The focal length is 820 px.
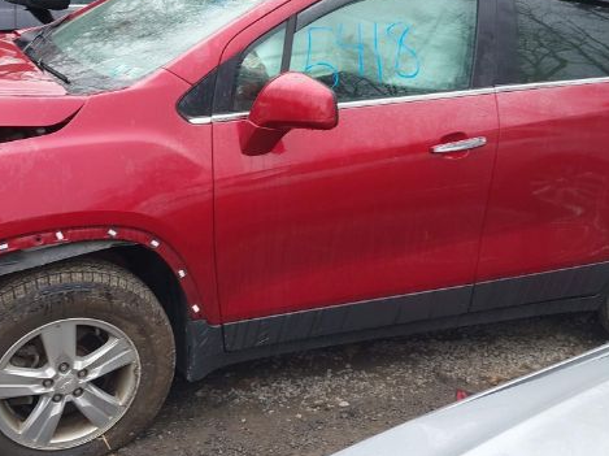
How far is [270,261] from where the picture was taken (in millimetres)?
3006

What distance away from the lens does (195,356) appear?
3033 millimetres

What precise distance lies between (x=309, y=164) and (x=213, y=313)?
64 cm

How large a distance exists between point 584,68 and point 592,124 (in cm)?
26

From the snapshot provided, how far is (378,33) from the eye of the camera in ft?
10.5

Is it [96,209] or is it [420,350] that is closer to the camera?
[96,209]

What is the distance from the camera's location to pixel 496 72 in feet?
11.0

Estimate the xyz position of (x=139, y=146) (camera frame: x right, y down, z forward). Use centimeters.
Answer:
(-55, -28, 272)

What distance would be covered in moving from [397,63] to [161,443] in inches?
67.5

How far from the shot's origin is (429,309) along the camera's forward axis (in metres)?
3.44

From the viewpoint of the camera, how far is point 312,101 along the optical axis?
264 centimetres

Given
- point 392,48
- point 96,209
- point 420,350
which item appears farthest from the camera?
point 420,350

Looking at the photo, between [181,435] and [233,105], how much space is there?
1.27 m

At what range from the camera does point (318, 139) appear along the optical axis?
9.74 ft

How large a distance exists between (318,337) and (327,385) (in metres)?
0.42

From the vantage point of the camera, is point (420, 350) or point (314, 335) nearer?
point (314, 335)

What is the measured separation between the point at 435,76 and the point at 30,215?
5.43ft

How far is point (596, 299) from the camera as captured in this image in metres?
3.88

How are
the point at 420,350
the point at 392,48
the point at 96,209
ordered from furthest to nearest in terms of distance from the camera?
1. the point at 420,350
2. the point at 392,48
3. the point at 96,209

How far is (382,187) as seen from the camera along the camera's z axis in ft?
10.2

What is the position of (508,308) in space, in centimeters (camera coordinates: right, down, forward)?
(90, 35, 367)

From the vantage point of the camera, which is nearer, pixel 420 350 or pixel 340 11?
pixel 340 11

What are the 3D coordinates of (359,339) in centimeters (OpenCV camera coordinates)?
(22, 45, 339)
